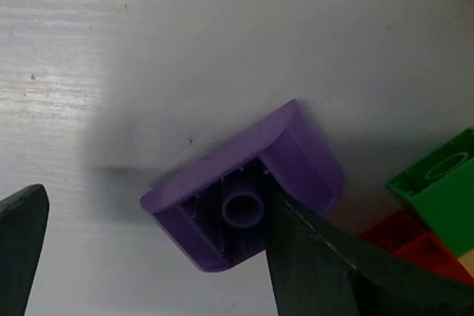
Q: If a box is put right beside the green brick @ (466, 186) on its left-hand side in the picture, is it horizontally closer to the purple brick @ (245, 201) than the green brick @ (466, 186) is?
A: yes
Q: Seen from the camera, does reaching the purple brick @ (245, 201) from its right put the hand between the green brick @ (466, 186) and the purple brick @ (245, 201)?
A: yes
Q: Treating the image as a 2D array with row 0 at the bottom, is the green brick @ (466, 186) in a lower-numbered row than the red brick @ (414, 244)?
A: no
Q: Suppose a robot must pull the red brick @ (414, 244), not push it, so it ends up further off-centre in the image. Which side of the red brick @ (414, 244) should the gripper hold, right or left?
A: right
